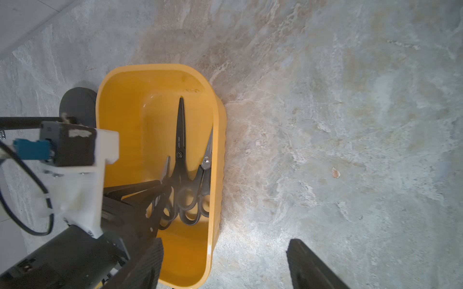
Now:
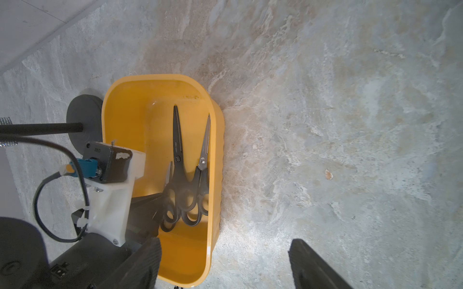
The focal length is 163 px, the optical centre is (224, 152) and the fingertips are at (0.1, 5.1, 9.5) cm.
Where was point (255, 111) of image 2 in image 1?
[259, 105]
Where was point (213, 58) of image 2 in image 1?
[215, 49]
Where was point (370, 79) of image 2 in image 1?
[382, 72]
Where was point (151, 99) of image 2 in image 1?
[149, 92]
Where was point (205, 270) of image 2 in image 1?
[205, 271]
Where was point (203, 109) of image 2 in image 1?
[204, 103]
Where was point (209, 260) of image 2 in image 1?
[209, 261]
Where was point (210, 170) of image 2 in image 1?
[211, 168]
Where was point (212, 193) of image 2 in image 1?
[213, 192]
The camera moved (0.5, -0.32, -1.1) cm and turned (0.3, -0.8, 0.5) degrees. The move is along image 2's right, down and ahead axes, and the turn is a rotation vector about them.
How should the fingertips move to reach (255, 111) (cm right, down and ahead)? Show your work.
Same point in image 1: (259, 105)
Lens distortion: small
With the camera's turn undone = (259, 105) rotated by (-0.3, 0.8, -0.5) degrees = (261, 105)
Parallax in x = 261 − 255 = 6 px, too small to triangulate
Estimated depth ≈ 21.6 cm
Right of the camera ≈ 4.2 cm
Down from the camera ≈ -5.2 cm
From the fingertips = (right, down, depth) − fingertips = (4.2, -5.2, 21.6) − (0.1, 5.1, 9.5) = (4.1, -10.3, 12.1) cm
Would the fingertips close on that exact spot? no
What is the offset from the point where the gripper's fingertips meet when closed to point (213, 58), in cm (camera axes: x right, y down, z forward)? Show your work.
Same point in image 1: (215, 49)
Lens distortion: small
With the camera's turn undone = (215, 49) rotated by (-0.3, 0.8, -0.5) degrees = (216, 50)
Parallax in y = 50 − 58 = -8 px, too small to triangulate
Estimated depth ≈ 22.5 cm
Right of the camera ≈ -1.6 cm
Down from the camera ≈ -12.2 cm
From the fingertips = (right, down, depth) − fingertips = (-1.6, -12.2, 22.5) − (0.1, 5.1, 9.5) = (-1.7, -17.3, 13.0) cm
Would the fingertips close on that exact spot? no
